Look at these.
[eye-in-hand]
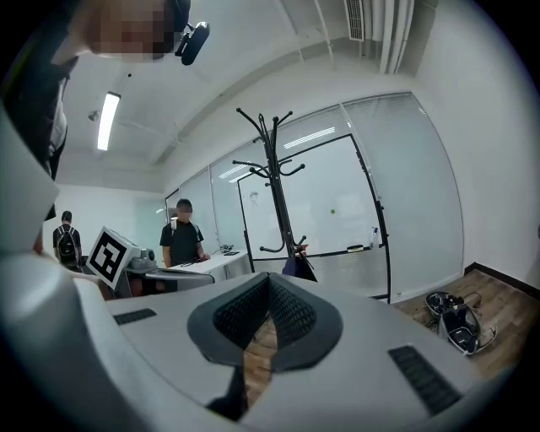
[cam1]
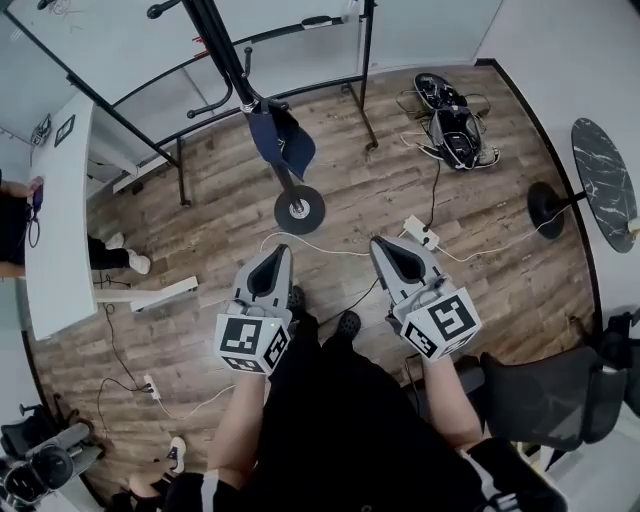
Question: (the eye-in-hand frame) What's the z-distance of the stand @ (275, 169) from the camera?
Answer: 53.1 centimeters

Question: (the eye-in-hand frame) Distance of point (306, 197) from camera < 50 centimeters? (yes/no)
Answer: No

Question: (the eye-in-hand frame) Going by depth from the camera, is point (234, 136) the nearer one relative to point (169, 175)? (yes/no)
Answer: Yes

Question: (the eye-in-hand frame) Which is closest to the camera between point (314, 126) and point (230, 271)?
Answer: Point (314, 126)

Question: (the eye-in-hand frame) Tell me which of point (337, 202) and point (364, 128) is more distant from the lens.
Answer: Point (364, 128)

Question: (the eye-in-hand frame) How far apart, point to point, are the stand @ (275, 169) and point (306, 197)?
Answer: 53.1 centimeters

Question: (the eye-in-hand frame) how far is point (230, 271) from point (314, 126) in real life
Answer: 213.8 centimeters

